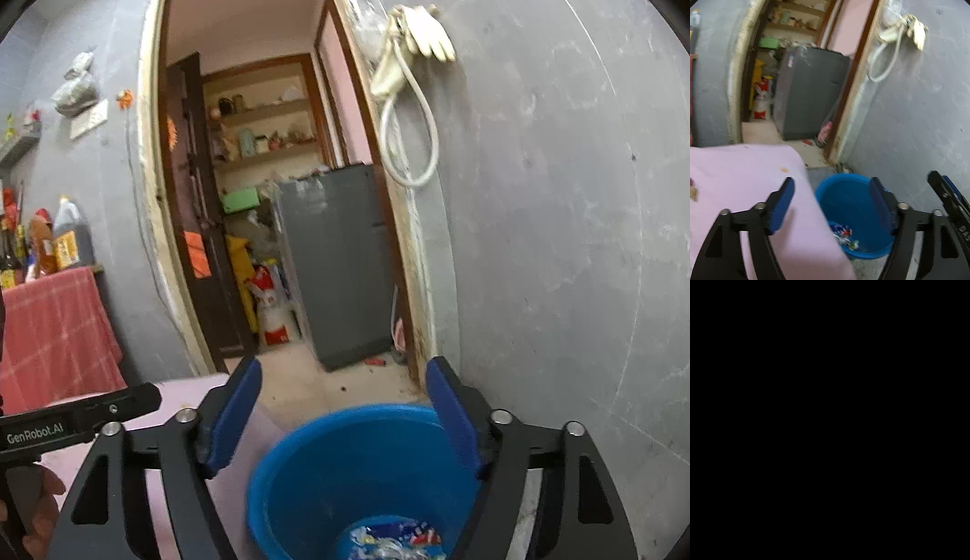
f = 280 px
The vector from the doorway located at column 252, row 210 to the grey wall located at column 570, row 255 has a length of 167.7 cm.
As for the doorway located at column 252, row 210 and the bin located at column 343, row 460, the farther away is the doorway.
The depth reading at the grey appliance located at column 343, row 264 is 116.2 cm.
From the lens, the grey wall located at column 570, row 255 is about 39.0 cm away.
